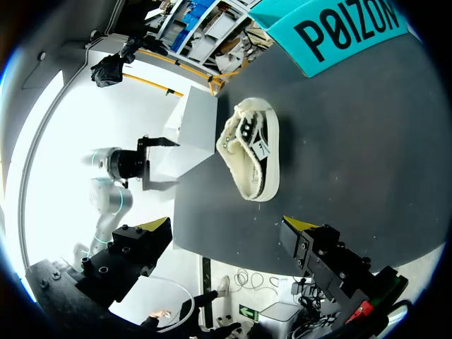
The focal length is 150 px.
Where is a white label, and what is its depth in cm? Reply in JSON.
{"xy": [261, 150], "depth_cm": 28.3}
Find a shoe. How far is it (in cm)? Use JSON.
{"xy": [248, 141], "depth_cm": 27.4}
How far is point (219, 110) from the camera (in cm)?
58.8
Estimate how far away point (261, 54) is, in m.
0.44
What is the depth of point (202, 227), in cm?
48.1
